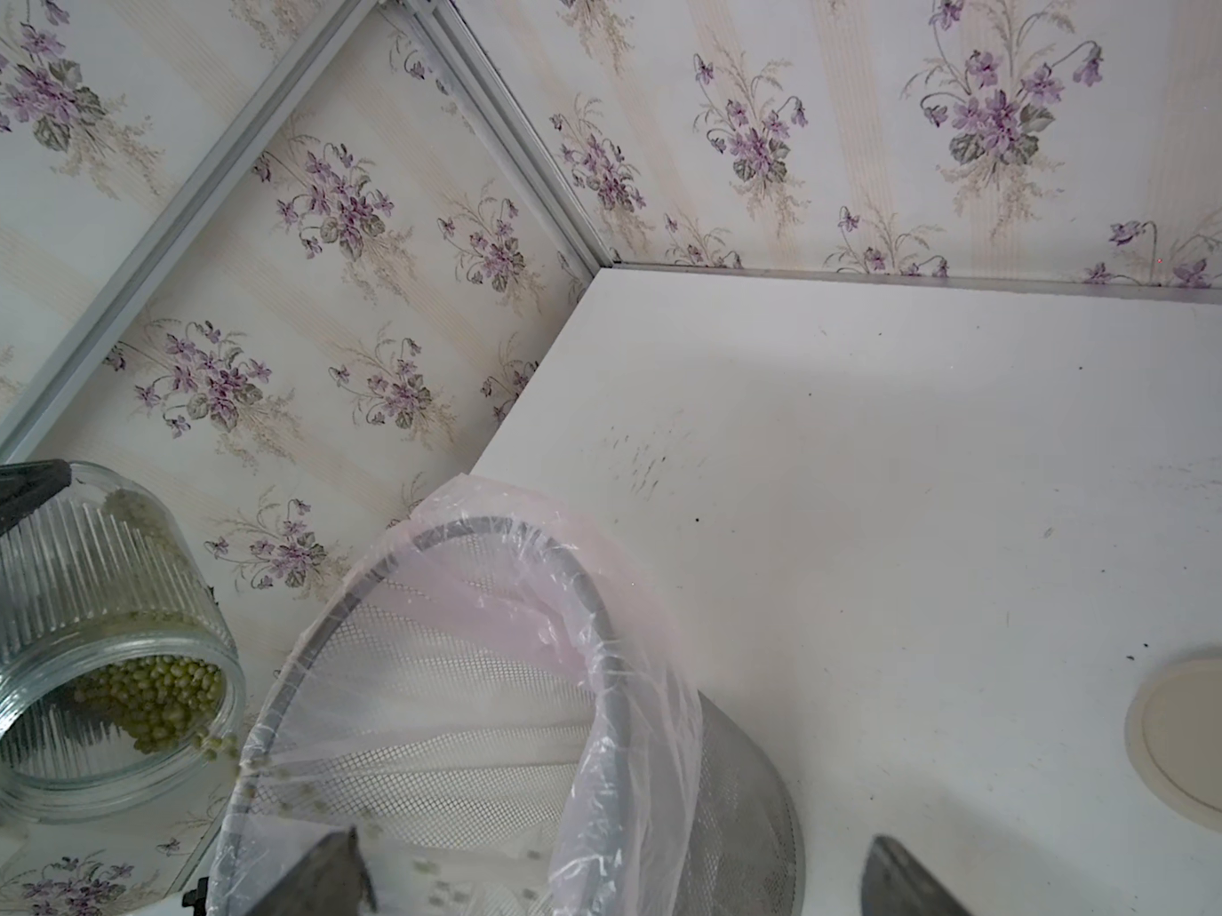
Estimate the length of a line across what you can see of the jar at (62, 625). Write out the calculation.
Actual span ~ 10.8 cm
Edges: (12, 529), (151, 798)
Span in the image = sqrt((151 - 12)**2 + (798 - 529)**2) = 303 px
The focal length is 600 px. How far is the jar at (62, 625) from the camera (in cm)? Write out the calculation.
Distance from the camera = focal length * actual span / span in the image = 600 * 10.8 / 303 = 21.4 cm
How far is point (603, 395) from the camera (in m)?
0.724
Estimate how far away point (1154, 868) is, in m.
0.309
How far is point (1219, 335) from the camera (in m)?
0.402
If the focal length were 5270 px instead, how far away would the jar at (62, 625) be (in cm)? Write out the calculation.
Distance from the camera = focal length * actual span / span in the image = 5270 * 10.8 / 303 = 187.8 cm
